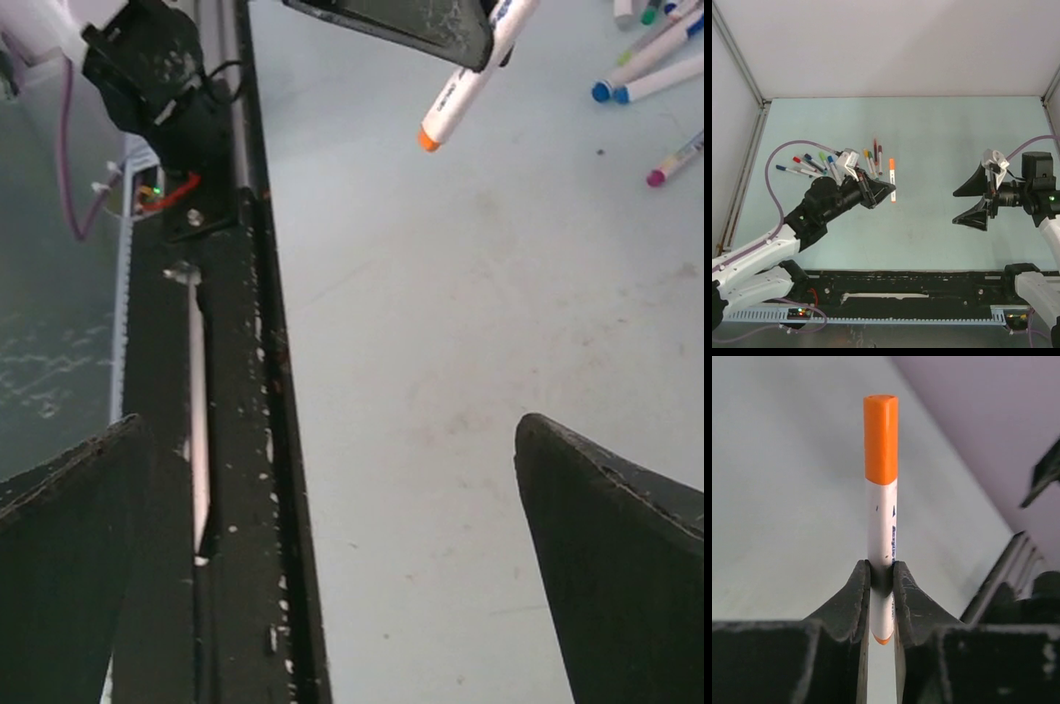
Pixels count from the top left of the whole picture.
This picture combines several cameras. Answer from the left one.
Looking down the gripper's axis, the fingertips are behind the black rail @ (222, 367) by 21.2 centimetres.
